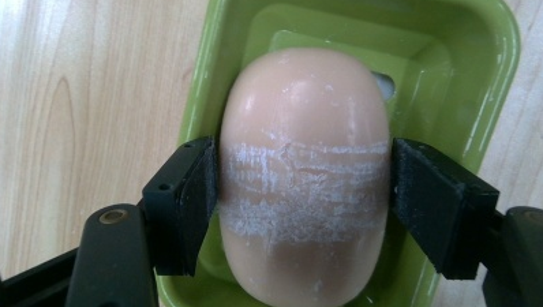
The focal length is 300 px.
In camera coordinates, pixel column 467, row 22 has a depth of 8.5 centimetres.
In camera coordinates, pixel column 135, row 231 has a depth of 6.1 centimetres.
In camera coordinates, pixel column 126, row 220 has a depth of 6.4 centimetres.
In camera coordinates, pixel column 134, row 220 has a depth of 6.4 centimetres.
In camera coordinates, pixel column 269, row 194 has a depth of 7.1 centimetres.
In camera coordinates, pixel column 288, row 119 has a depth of 6.8 centimetres.
